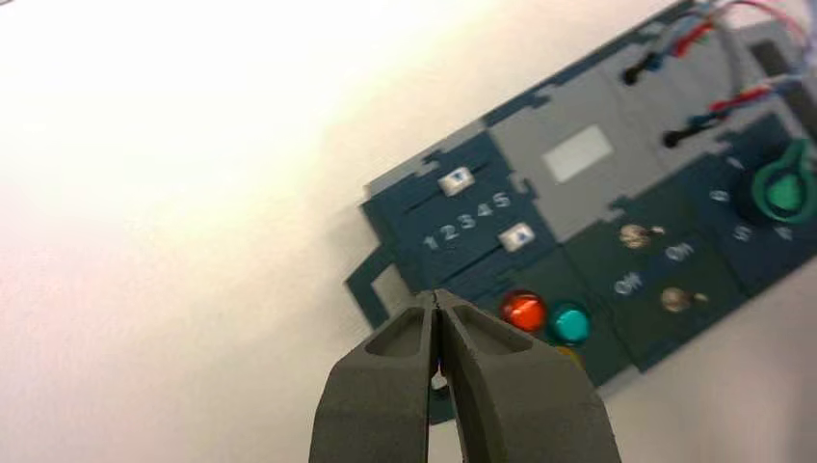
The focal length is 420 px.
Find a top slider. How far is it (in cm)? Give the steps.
Location: (455, 179)
Edges: (442, 189), (470, 172)
Apparent size = sqrt((470 - 442)**2 + (189 - 172)**2) = 33 px
True size ~ 2.3 cm
Distance = focal length * true size / apparent size = 420 * 2.3 / 33 = 29.3 cm
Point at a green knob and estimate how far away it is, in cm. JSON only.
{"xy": [782, 191], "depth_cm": 29.0}
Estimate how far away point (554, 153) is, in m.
0.310
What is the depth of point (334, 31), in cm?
40.6
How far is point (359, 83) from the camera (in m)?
0.401
